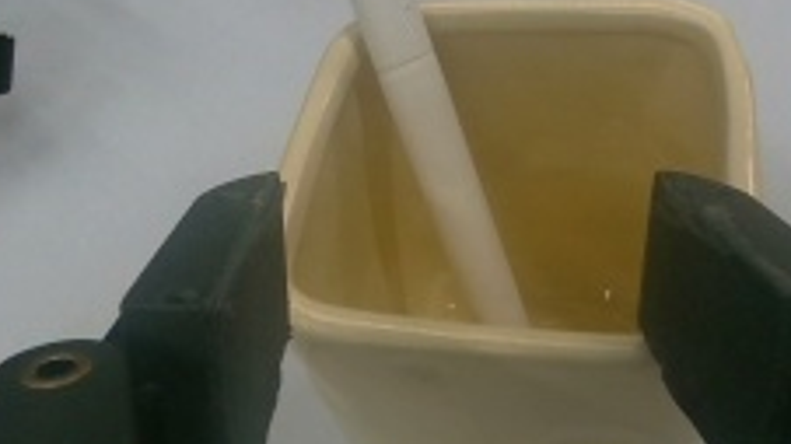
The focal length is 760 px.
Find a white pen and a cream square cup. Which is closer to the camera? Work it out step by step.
White pen: at (432, 134), depth: about 15.8 cm
Cream square cup: at (512, 431), depth: about 13.5 cm
Compare the depths: 13.5 < 15.8
Closer: cream square cup
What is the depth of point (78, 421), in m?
0.06
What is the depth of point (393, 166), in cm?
18.1
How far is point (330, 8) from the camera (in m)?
0.35
